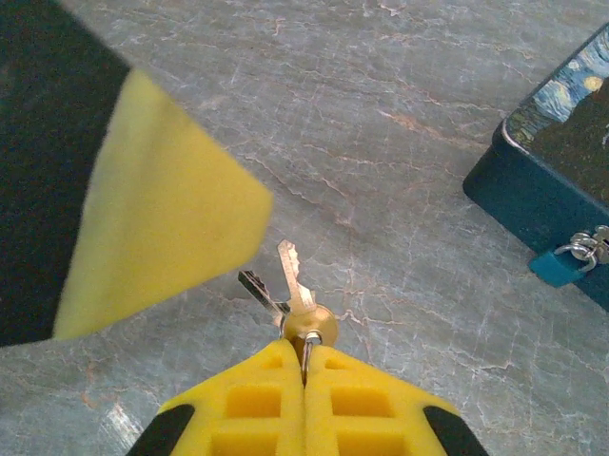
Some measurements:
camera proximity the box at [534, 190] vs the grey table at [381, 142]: the box
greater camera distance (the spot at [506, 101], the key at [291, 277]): the spot at [506, 101]
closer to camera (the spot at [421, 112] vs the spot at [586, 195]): the spot at [586, 195]
